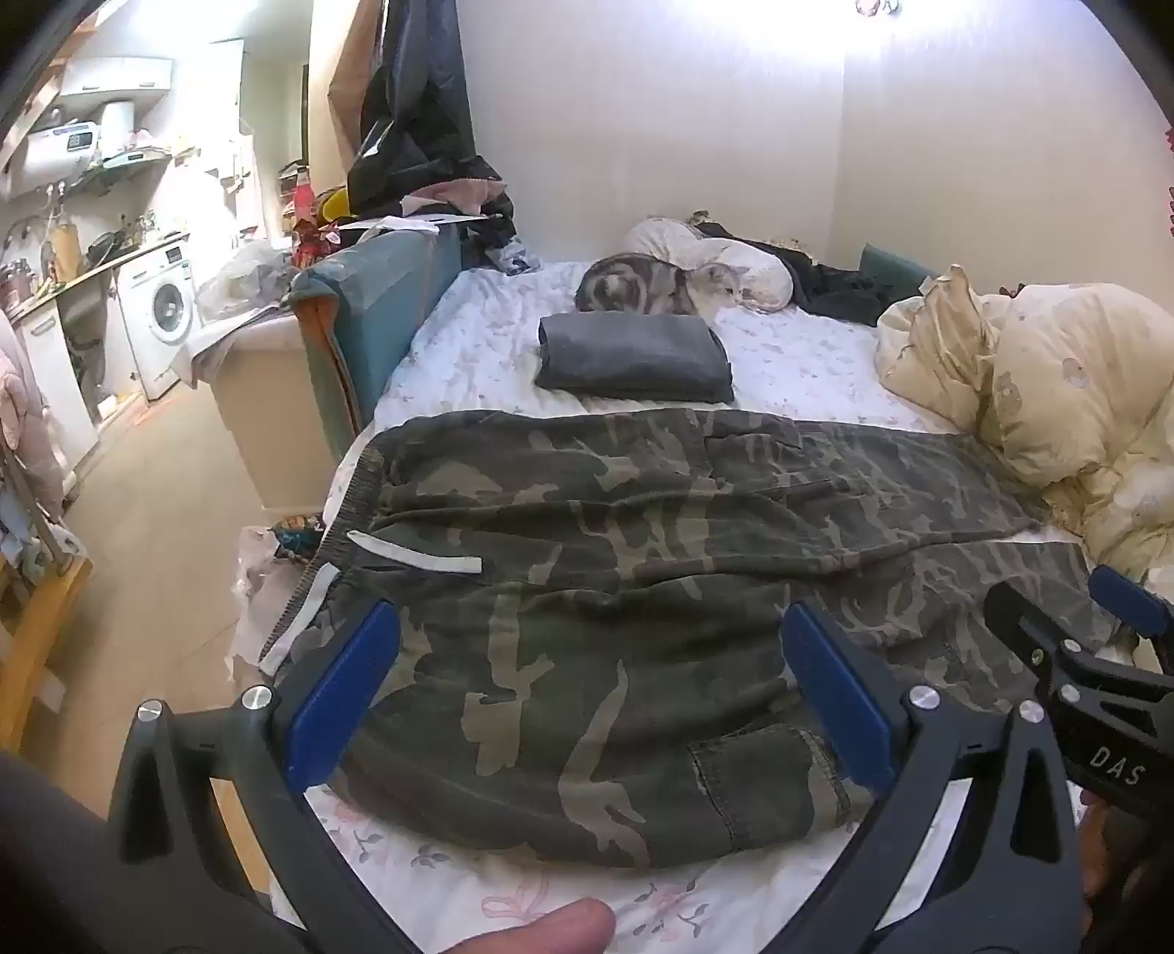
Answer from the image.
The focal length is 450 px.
What would the grey garment located at (593, 352) measure tip to tip?
a) 0.272 m
b) 0.187 m
Answer:
a)
Need depth of the grey cat from the camera.
a) 0.582 m
b) 0.890 m
Answer:
b)
how far away is the grey garment located at (593, 352) from the camera in this shot
a) 0.615 m
b) 1.070 m
c) 1.862 m
Answer:
a)
